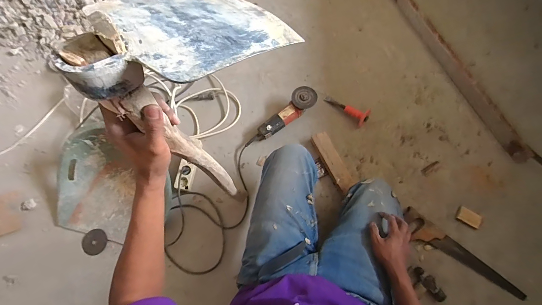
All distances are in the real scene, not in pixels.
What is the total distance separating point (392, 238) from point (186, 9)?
624 millimetres

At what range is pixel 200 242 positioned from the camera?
2.896 ft

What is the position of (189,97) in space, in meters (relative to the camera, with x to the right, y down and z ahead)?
(-0.348, -0.233, 1.073)

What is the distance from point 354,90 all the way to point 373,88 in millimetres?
86

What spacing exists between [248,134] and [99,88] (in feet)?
2.590

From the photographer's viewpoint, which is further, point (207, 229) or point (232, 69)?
point (232, 69)

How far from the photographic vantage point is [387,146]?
1.022m

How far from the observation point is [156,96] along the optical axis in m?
0.318

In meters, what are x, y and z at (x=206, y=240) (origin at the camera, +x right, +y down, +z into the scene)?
(-0.227, 0.310, 0.885)

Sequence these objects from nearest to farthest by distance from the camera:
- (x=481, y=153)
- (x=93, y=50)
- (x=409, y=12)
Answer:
(x=93, y=50), (x=481, y=153), (x=409, y=12)

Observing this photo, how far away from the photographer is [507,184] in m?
0.985

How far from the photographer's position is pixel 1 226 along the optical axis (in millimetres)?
919

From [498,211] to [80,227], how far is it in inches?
62.00

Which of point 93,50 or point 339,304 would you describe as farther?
point 339,304

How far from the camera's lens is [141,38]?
24.4cm

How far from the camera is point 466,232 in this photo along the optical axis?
0.900 metres

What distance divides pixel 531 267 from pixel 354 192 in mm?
824

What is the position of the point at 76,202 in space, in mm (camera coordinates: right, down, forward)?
(-739, 191, 954)

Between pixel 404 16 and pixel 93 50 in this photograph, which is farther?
pixel 404 16

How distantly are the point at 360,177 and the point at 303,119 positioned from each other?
324 mm

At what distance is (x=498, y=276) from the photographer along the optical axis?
32.59 inches

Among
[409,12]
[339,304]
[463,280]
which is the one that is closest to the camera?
[339,304]

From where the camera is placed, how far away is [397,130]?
1046mm
